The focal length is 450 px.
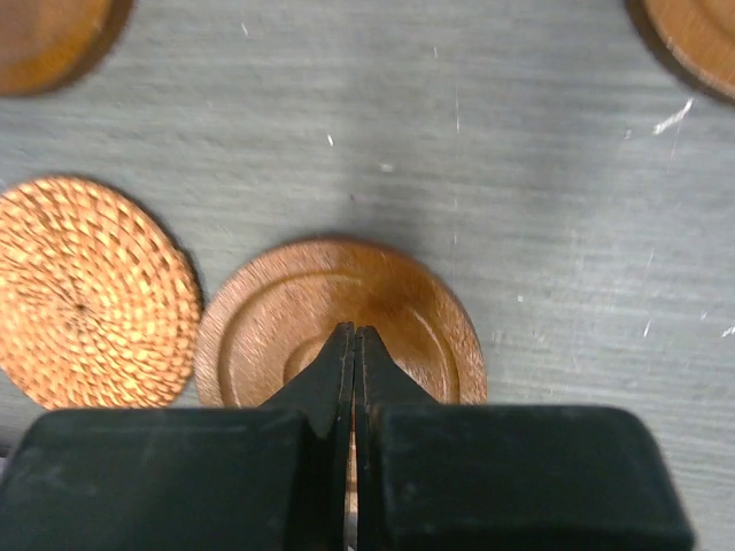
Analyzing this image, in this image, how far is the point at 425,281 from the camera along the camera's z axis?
5.88 inches

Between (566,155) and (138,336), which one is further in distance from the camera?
(138,336)

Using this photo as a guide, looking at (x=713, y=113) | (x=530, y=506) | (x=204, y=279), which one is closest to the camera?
(x=530, y=506)

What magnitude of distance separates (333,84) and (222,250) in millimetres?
73

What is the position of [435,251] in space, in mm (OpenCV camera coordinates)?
(26, -10, 158)

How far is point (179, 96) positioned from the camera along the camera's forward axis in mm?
160

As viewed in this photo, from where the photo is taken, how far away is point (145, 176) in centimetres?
17.0

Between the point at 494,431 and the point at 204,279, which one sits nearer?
the point at 494,431

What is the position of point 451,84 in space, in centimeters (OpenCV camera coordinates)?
(2.9, -6.3, 14.4)

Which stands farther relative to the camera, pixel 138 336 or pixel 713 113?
pixel 138 336

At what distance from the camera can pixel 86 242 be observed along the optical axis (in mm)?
175

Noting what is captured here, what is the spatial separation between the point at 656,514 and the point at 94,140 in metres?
0.197

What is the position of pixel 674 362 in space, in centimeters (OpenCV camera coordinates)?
(10.8, 2.8, 15.4)

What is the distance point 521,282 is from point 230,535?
0.469 ft

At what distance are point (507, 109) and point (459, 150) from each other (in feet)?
0.062

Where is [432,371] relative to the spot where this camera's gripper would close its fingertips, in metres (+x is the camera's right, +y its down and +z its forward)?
(0.027, 0.014, 0.009)

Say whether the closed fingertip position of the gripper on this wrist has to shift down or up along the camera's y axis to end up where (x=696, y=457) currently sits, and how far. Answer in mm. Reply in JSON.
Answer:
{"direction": "down", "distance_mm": 46}

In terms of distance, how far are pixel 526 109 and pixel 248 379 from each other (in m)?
0.139

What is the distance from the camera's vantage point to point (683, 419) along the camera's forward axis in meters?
0.158

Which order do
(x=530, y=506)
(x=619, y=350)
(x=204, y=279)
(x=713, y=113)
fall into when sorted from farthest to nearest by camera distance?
(x=204, y=279) → (x=619, y=350) → (x=713, y=113) → (x=530, y=506)

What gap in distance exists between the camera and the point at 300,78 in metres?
0.151

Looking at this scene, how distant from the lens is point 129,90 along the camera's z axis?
0.162 metres

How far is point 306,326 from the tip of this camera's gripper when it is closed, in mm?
23

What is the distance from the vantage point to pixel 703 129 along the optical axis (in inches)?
5.32

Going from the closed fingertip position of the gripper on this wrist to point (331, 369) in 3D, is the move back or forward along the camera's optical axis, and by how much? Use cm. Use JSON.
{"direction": "back", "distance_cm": 4.7}

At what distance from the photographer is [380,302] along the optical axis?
155 millimetres

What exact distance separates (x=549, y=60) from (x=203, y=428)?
14.8 cm
